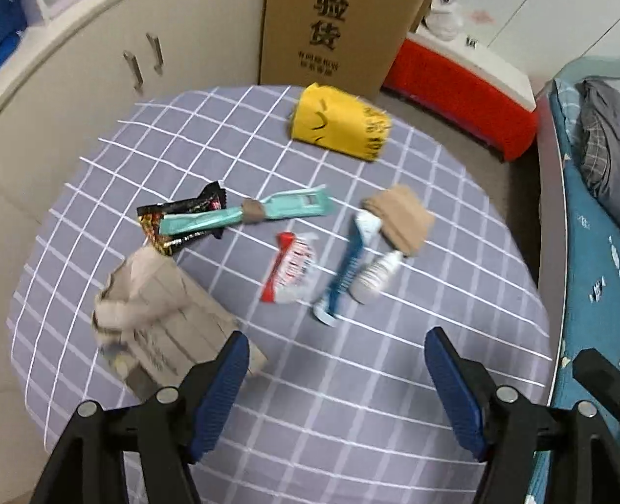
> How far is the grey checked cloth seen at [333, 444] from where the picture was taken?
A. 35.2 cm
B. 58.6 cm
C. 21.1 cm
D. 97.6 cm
C
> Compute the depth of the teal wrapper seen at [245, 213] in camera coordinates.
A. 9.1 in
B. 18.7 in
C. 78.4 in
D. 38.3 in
A
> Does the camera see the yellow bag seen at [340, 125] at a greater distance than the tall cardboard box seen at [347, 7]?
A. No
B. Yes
A
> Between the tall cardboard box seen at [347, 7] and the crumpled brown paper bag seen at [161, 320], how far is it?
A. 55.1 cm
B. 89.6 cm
B
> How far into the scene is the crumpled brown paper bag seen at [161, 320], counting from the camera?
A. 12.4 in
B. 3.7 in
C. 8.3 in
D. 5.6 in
C
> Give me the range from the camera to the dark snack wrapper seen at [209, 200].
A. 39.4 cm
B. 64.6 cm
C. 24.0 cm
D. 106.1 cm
C
